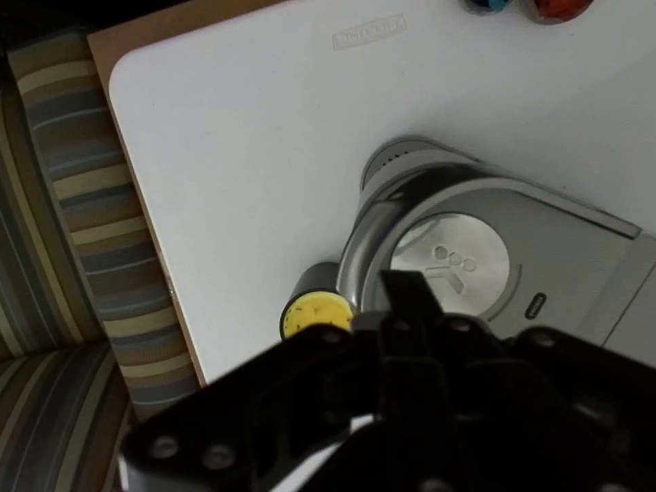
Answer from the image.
[INFO] camera depth of the shiny round disc located at (472,239): 25.6 cm
[INFO] camera-nearest of the point at (201,160) and the point at (91,332): the point at (201,160)
[INFO] Distance (the shiny round disc located at (472,239), the point at (326,447)): 16.4 cm
[INFO] the point at (326,447) camera depth: 12.0 cm
[INFO] the point at (19,151) observed depth: 85.1 cm
[INFO] the point at (91,332) to the point at (337,133) dist: 64.9 cm
[INFO] the point at (633,156) / the point at (201,160) distance: 47.0 cm
[INFO] depth reading for the point at (337,133): 55.6 cm
